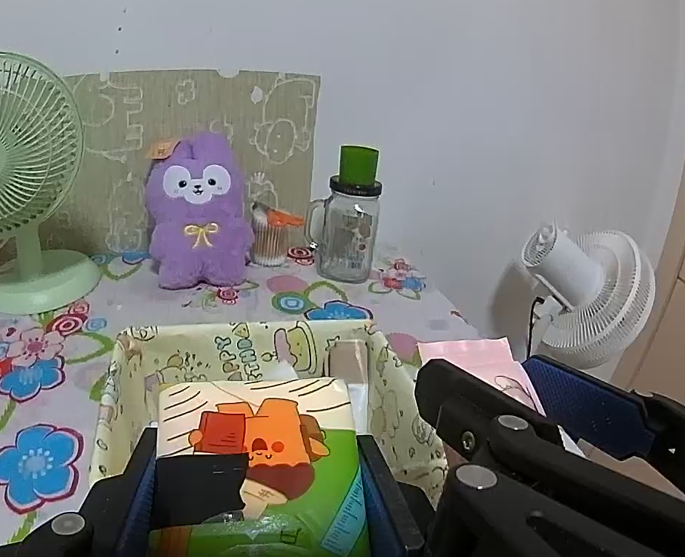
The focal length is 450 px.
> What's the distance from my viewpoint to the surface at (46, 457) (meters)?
That's 0.27 meters.
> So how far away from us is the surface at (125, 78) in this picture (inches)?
That's 21 inches.
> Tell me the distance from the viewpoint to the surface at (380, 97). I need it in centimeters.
That's 68 centimeters.
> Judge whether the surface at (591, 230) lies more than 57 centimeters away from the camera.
Yes.
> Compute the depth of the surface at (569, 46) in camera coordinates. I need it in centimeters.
75 centimeters.
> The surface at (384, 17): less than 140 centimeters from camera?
Yes.
